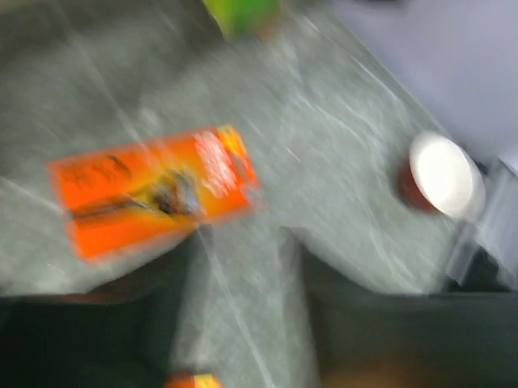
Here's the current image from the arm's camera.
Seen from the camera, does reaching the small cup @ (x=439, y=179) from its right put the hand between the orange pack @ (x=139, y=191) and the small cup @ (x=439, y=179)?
no

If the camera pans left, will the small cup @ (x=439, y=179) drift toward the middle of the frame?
no

